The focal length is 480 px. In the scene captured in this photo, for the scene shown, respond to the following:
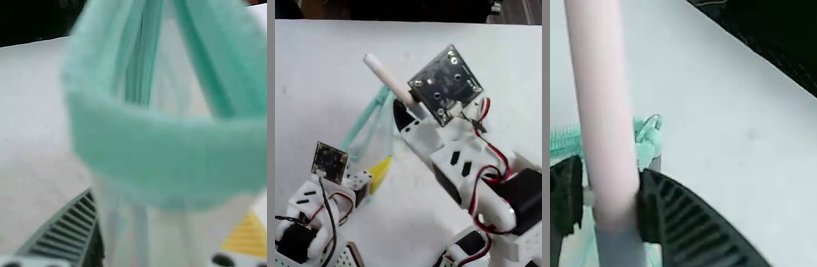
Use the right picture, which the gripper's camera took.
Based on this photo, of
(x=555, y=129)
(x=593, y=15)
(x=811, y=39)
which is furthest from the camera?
(x=811, y=39)

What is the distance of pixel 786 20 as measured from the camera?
0.70 metres

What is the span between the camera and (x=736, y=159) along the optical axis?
0.48 meters

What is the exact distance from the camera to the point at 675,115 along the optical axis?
19.36 inches

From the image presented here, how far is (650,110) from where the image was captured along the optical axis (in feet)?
1.59

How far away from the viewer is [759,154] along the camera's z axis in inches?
19.48

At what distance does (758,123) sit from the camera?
0.52 metres

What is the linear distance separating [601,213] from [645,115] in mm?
351

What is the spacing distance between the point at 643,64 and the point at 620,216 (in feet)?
1.30

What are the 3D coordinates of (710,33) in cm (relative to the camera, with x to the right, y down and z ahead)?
(3.2, -11.7, 57.0)

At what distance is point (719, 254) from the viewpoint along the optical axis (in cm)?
9.9

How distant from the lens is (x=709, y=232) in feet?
0.34

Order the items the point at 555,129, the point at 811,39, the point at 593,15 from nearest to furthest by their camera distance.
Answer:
the point at 593,15
the point at 555,129
the point at 811,39

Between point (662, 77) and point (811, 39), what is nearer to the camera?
point (662, 77)

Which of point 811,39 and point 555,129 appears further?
point 811,39

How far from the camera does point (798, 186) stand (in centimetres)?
48.8

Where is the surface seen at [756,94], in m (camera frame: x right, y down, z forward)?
(0.079, -0.043, 0.539)

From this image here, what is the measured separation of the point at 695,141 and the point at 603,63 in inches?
14.32

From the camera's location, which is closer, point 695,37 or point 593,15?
point 593,15

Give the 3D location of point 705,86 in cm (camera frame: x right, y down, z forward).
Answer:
(2.4, -5.0, 52.5)

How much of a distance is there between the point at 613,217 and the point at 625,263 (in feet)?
0.04

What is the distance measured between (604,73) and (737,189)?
35.8 centimetres

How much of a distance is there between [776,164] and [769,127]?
4.3 centimetres
